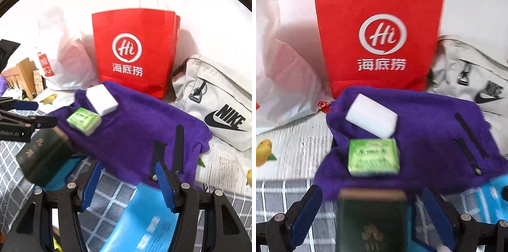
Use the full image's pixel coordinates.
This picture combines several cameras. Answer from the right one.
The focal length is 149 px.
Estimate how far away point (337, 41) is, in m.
0.213
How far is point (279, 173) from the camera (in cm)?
23.0
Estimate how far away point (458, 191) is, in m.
0.218
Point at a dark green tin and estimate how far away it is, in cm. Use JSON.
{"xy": [372, 240], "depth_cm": 13.3}
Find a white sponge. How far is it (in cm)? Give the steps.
Location: (372, 118)
Edges: (350, 105), (395, 129)
Apparent size = sqrt((395 - 350)^2 + (129 - 105)^2) = 51 px
Actual size ≈ 8.6 cm
Distance = focal length * actual size / apparent size = 149 * 8.6 / 51 = 25.1 cm
